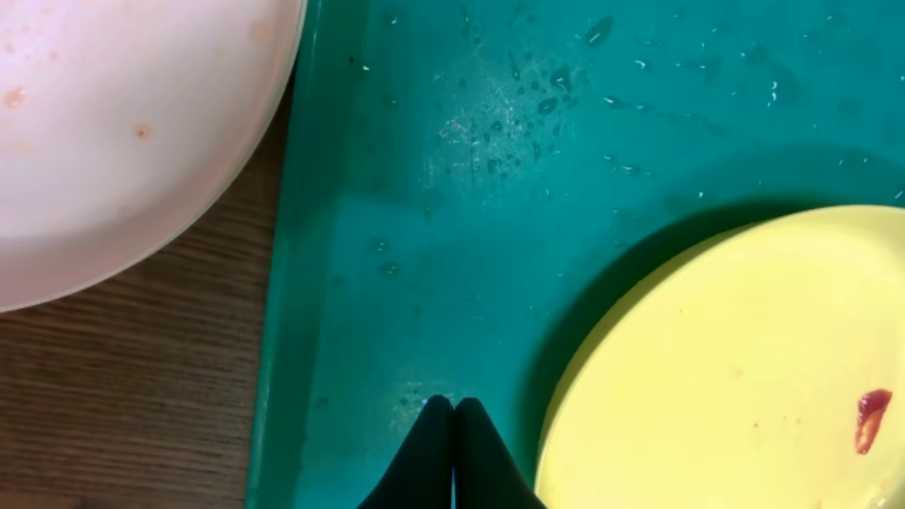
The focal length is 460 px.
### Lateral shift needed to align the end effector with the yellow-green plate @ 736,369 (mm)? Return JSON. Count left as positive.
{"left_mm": -103}

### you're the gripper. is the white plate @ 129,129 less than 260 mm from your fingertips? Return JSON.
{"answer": true}

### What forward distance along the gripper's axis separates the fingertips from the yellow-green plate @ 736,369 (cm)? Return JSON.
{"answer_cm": 6.0}

